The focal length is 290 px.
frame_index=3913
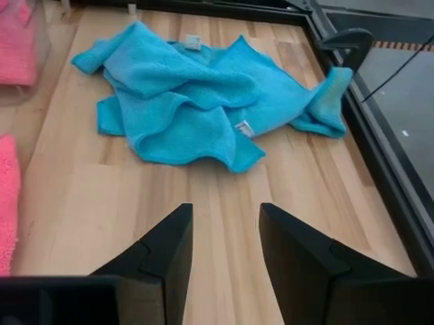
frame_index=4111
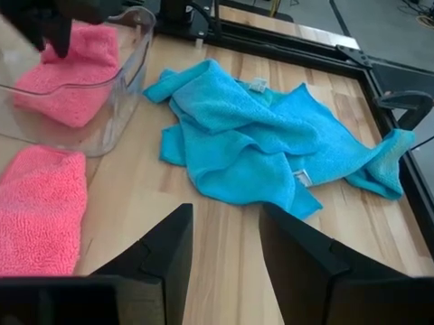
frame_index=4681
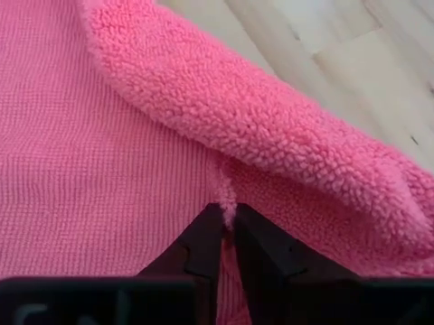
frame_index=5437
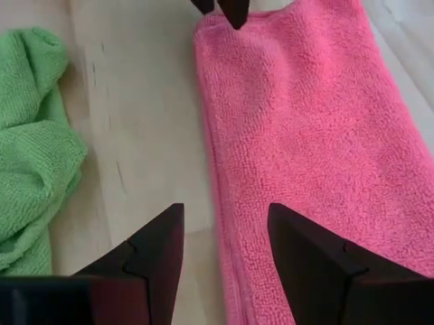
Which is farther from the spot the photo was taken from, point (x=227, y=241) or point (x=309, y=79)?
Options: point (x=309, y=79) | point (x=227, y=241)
point (x=309, y=79)
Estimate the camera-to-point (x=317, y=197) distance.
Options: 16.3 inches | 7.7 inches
7.7 inches
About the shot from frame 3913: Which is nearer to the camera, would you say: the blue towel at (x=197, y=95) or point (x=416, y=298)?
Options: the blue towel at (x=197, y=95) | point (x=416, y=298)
point (x=416, y=298)
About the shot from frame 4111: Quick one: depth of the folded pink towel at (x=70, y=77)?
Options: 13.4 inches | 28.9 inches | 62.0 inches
13.4 inches
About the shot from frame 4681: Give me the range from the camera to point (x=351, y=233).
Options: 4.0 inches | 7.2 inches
4.0 inches
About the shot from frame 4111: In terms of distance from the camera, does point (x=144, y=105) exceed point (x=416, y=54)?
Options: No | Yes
No
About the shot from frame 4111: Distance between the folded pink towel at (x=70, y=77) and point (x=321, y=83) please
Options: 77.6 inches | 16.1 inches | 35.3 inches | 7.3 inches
16.1 inches
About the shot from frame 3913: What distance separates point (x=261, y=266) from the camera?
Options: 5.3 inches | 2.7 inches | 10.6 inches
10.6 inches
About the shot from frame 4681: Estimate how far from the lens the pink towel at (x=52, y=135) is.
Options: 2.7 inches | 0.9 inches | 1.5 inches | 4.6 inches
4.6 inches
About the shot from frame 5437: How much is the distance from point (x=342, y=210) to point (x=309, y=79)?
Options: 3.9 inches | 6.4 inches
3.9 inches
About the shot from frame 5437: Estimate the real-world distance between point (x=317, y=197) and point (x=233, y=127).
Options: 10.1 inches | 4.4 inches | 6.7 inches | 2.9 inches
2.9 inches
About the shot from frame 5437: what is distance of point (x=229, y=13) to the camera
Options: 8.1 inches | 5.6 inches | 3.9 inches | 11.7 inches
8.1 inches
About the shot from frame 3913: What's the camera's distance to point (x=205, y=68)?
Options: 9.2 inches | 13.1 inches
13.1 inches
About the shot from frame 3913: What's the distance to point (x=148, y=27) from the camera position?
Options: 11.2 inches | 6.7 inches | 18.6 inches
18.6 inches
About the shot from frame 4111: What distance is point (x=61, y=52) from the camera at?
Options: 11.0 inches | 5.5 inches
11.0 inches
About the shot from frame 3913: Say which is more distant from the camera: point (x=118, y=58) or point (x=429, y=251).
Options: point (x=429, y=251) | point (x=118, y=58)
point (x=118, y=58)
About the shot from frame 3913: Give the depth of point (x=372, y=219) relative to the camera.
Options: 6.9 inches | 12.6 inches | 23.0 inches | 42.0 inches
12.6 inches
